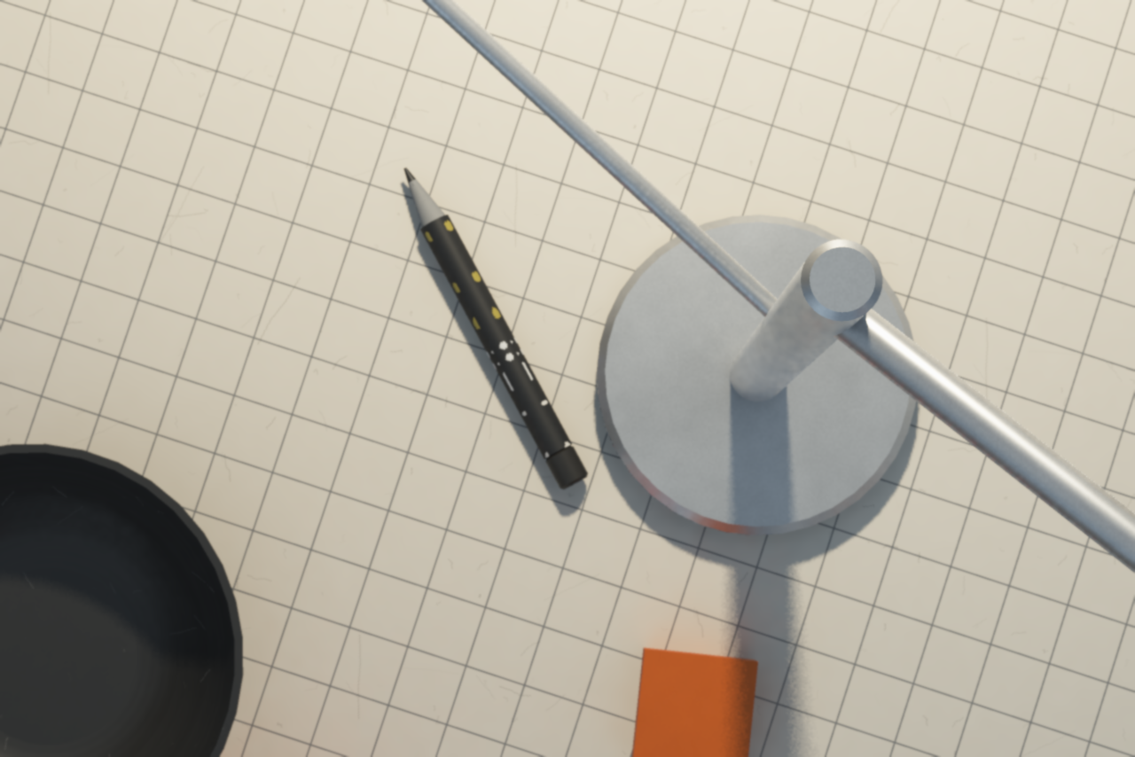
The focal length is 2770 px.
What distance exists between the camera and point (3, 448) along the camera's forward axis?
0.956 meters

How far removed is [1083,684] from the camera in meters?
0.992

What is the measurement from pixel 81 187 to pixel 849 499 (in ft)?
0.982

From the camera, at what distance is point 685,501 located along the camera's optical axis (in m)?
0.983

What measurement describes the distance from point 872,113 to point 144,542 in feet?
0.997

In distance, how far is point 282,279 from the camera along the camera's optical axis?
1.003 m

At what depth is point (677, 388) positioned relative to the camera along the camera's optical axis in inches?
38.80

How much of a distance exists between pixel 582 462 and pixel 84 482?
0.576 feet

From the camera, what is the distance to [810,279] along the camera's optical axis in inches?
26.53

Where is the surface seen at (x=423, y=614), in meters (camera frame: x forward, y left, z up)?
(0.994, 0.052, -0.085)

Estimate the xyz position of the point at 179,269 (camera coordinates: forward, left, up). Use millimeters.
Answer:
(1003, 140, 39)

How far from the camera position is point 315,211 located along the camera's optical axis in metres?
1.005

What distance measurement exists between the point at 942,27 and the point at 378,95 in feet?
0.678

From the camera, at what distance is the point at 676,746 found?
96.7 cm

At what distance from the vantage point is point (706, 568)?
0.995 meters

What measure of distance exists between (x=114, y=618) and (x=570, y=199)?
22.2 cm

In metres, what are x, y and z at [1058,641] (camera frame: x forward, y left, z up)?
(0.993, -0.176, -0.094)

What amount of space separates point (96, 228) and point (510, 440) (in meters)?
0.169
